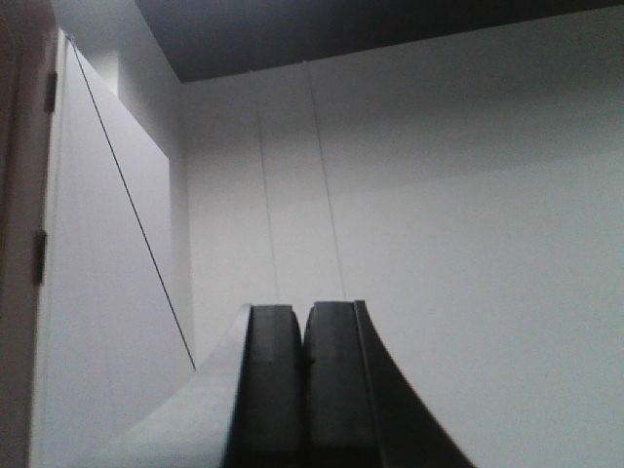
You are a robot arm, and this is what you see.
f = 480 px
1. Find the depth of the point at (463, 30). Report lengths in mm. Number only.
2948
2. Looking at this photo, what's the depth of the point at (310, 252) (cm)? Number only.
263.2
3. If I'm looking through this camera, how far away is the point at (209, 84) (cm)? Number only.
303.7
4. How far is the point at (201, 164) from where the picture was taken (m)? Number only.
2.927
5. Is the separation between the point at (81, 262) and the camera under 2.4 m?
yes
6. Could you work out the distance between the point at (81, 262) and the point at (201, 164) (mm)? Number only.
1832
